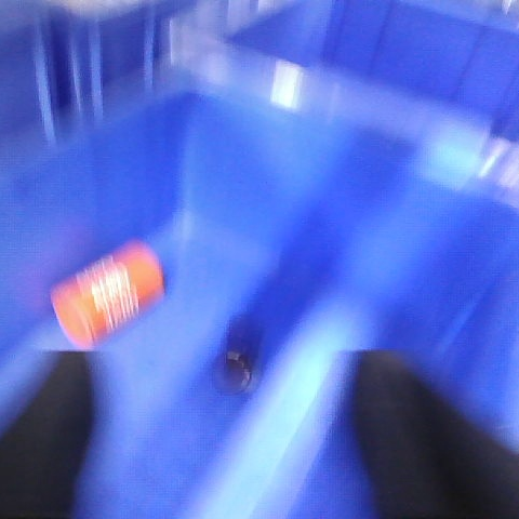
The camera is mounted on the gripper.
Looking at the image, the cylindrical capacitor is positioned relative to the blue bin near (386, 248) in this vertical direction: down.
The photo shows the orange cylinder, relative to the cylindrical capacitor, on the left.
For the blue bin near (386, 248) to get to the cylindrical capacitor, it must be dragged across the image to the left.
